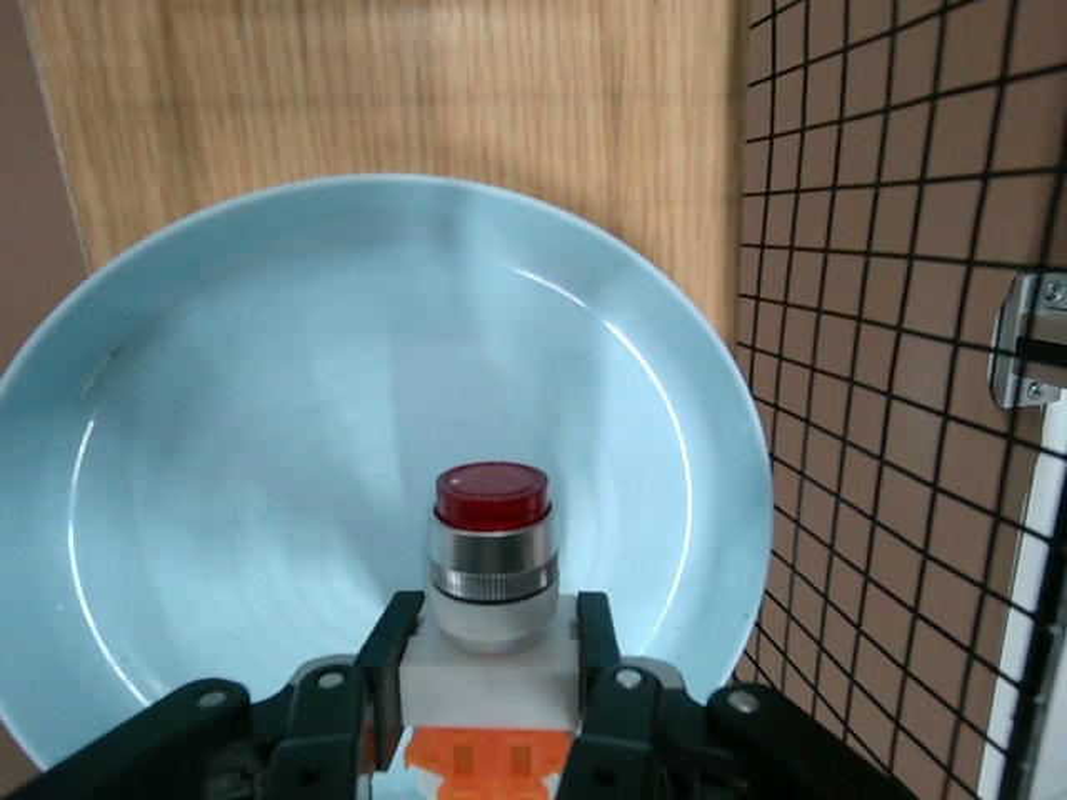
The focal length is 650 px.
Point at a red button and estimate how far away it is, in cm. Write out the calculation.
Pixel: (487, 495)
Endpoints: (437, 496), (547, 496)
Size in the image = 547 - 437 = 110 px
Actual size: about 2.2 cm
Depth = focal length * actual size / size in the image = 650 * 2.2 / 110 = 13.0 cm
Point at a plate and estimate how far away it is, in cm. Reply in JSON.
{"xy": [235, 417], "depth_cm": 15.0}
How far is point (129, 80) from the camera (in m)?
0.131
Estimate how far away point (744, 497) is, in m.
0.167
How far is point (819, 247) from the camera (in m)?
0.140
